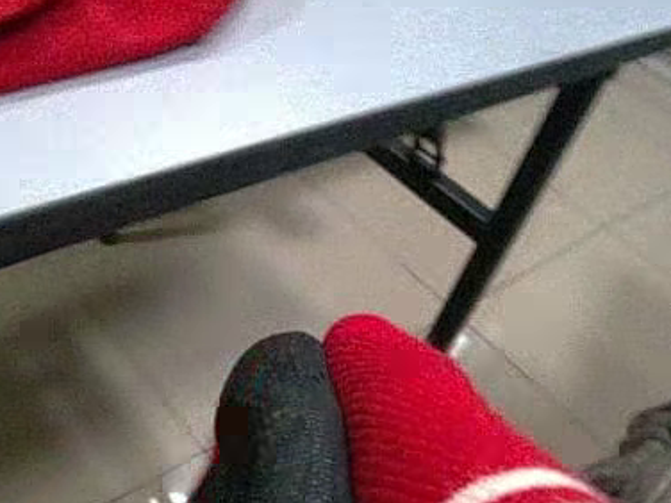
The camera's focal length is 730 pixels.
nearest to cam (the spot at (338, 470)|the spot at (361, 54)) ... spot at (338, 470)
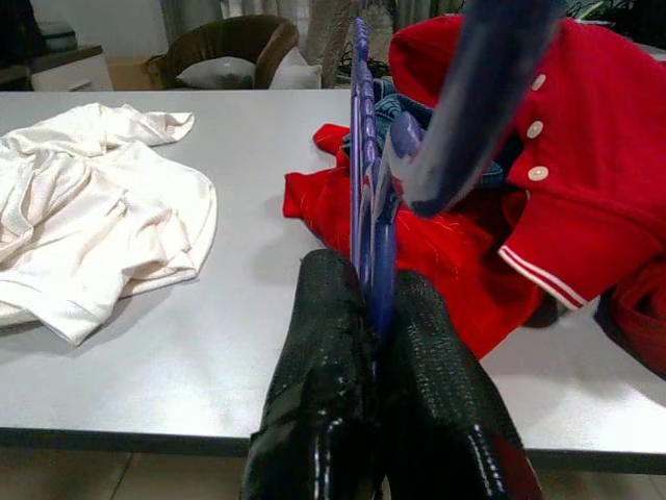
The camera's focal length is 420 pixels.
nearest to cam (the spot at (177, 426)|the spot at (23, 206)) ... spot at (177, 426)
